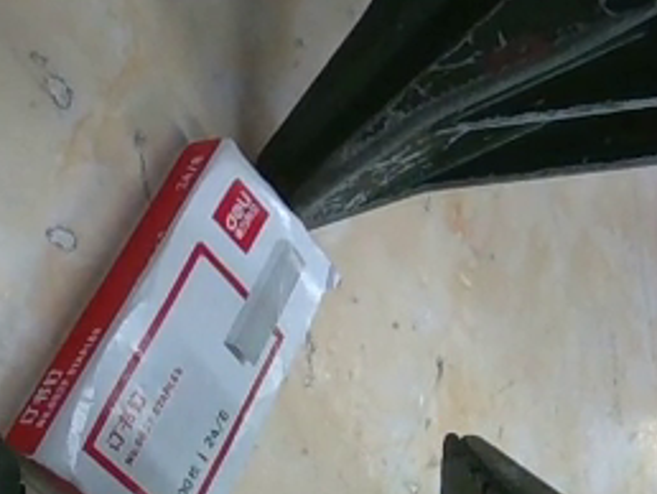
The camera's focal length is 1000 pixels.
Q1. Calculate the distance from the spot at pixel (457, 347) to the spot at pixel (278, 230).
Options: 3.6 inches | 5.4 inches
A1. 3.6 inches

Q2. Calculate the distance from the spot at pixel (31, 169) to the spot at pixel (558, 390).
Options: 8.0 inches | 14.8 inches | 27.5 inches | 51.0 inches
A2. 8.0 inches

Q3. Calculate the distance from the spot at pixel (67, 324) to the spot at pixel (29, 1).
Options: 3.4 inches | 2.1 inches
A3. 2.1 inches

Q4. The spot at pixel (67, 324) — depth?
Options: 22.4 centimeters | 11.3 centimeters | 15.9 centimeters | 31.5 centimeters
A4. 15.9 centimeters

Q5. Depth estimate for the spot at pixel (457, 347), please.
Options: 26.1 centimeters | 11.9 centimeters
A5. 26.1 centimeters

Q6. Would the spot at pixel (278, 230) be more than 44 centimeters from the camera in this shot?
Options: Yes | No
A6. No

